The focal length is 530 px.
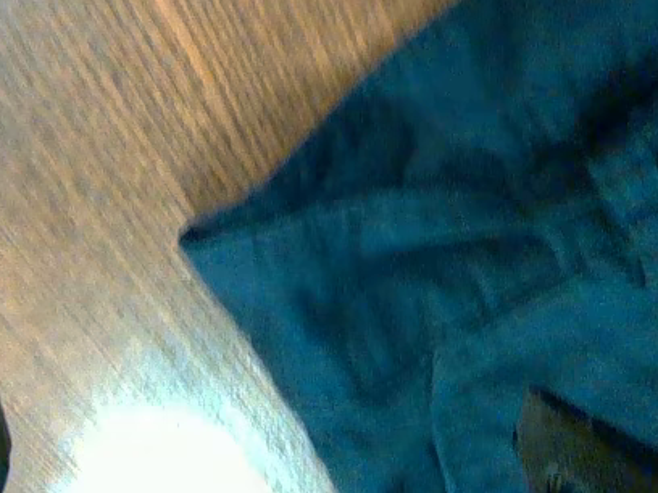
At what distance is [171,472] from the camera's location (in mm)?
142

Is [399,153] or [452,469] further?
[452,469]

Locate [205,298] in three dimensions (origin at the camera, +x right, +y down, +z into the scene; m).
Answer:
(-0.031, 0.013, 0.127)

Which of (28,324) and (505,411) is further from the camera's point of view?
(505,411)

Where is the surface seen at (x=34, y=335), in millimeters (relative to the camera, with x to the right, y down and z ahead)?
(-72, 22, 120)

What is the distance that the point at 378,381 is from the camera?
0.478 ft

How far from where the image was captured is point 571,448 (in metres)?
0.084

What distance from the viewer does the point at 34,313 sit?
11.8 centimetres

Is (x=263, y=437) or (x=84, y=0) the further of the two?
(x=263, y=437)

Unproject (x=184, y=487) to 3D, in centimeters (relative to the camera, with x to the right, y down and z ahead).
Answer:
(-4.1, 6.8, 14.5)

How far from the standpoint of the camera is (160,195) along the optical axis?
4.60 inches

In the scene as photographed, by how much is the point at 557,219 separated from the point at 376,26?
0.225 feet

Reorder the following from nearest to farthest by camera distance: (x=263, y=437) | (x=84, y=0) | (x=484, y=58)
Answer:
(x=84, y=0)
(x=484, y=58)
(x=263, y=437)

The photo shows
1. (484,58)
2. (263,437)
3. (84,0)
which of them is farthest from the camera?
(263,437)

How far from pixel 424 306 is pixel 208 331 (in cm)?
5.7

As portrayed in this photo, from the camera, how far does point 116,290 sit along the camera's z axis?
0.122 meters

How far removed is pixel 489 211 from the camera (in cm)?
13.6

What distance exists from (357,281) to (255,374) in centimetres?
3.6

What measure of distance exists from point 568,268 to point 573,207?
0.017 metres

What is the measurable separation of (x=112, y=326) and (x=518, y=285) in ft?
0.346

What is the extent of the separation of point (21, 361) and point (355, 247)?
87mm

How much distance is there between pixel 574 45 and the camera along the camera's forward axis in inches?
5.00

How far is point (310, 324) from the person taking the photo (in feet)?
0.440
